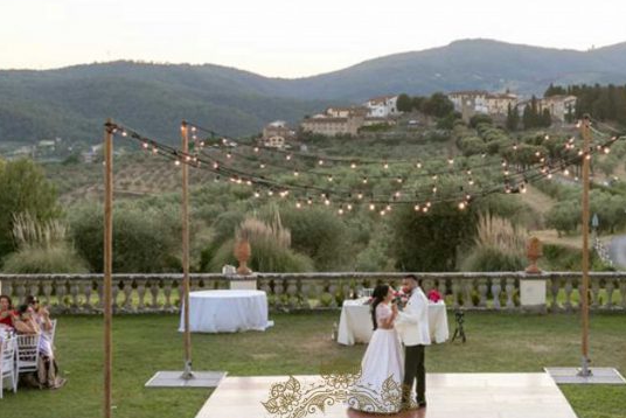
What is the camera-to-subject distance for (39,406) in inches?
530

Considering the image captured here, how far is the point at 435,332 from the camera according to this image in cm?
1695

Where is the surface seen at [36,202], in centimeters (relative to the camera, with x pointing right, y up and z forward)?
(-724, 19, 2769)

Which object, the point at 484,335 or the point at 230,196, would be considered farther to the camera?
the point at 230,196

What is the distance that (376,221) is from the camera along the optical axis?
2887 cm

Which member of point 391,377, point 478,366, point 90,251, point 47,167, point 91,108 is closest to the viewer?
point 391,377

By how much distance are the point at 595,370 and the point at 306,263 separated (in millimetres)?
9016

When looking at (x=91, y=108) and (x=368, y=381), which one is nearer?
(x=368, y=381)

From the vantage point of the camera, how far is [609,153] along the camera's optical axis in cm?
4595

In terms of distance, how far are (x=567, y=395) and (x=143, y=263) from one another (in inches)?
563

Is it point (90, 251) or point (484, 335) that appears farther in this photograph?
point (90, 251)

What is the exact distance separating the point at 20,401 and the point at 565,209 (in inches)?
787

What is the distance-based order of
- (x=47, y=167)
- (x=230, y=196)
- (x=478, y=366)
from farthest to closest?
1. (x=47, y=167)
2. (x=230, y=196)
3. (x=478, y=366)

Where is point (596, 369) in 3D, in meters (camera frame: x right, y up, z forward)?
(4.05, -2.30, 14.63)

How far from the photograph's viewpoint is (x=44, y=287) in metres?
21.0

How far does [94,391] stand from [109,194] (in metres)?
4.92

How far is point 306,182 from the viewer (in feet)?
116

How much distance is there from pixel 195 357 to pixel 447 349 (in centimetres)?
395

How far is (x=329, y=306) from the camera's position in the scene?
2076 centimetres

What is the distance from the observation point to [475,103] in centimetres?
7079

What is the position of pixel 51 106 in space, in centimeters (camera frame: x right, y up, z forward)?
(-1631, 644, 6552)

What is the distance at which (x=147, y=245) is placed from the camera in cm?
2540

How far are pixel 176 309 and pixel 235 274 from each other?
1531mm
